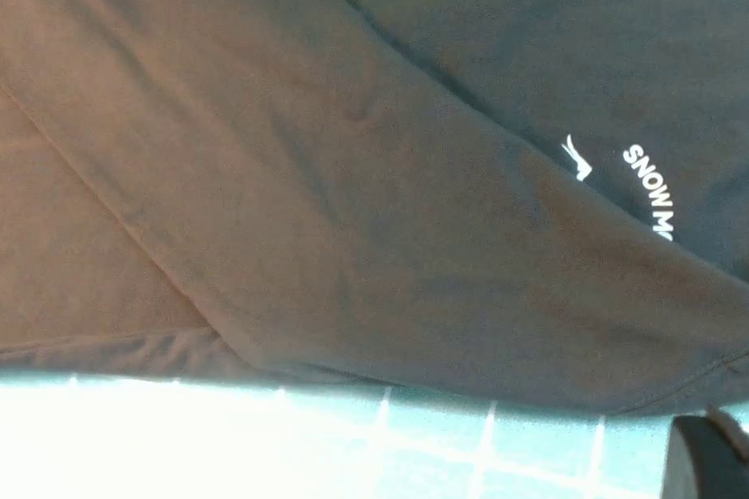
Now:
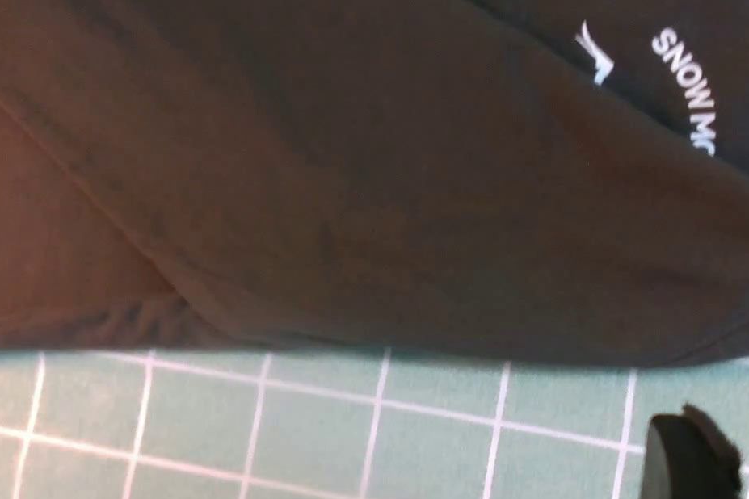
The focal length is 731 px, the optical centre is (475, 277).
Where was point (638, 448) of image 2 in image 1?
[605, 489]
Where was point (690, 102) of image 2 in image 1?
[653, 202]
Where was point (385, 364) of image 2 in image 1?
[384, 403]
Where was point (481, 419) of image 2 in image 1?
[468, 457]
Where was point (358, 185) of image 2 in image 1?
[375, 248]
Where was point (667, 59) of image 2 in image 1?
[635, 167]
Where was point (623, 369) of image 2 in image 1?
[592, 418]
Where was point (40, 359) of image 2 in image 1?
[72, 382]
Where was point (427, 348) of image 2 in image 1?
[424, 390]
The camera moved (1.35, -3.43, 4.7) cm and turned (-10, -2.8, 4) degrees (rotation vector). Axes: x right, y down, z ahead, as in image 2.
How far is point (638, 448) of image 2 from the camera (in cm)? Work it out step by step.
Match in image 1: (605, 489)
Lens distortion: small
Corrected for the turn = (605, 489) rotated by (10, 2.8, -4) degrees = (647, 347)
Parallax in y = 347 - 448 = -101 px
Pixels from centre = 347 - 277 = 70 px
Depth = (focal length · move down - pixels from centre · move ahead) / parallax = (731 · (-3.43) - 70 · 4.7) / (-101) = (-2507.33 - 329) / (-101) = -2836.33 / (-101) = 28.1 cm
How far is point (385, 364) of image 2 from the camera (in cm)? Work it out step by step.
Match in image 1: (384, 403)
Lens distortion: small
Corrected for the turn = (384, 403) rotated by (10, 2.8, -4) degrees = (426, 279)
Parallax in y = 279 - 364 = -85 px
Pixels from centre = 279 - 277 = 2 px
Depth = (focal length · move down - pixels from centre · move ahead) / parallax = (731 · (-3.43) - 2 · 4.7) / (-85) = (-2507.33 - 9.4) / (-85) = -2516.73 / (-85) = 29.6 cm
